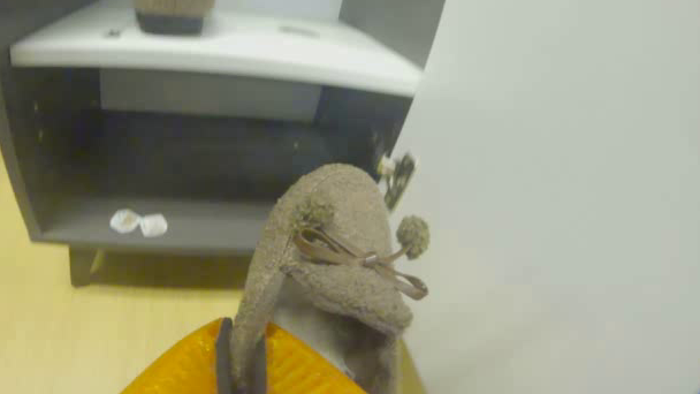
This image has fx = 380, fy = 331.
Prompt: Compute the depth difference, point (236, 263) minus point (106, 240).
[1] 88 mm
[2] 129 mm
[3] 189 mm
[4] 60 mm
Response: [3] 189 mm

Prompt: Compute the depth difference, point (322, 31) minus point (70, 27).
[1] 93 mm
[2] 30 mm
[3] 163 mm
[4] 53 mm
Response: [3] 163 mm

Prompt: Compute the depth difference, point (42, 366) minus point (5, 126).
[1] 70 mm
[2] 28 mm
[3] 44 mm
[4] 111 mm
Response: [1] 70 mm

Prompt: How far away from the viewer does point (54, 254) sit?
[1] 378 mm
[2] 630 mm
[3] 1050 mm
Response: [1] 378 mm

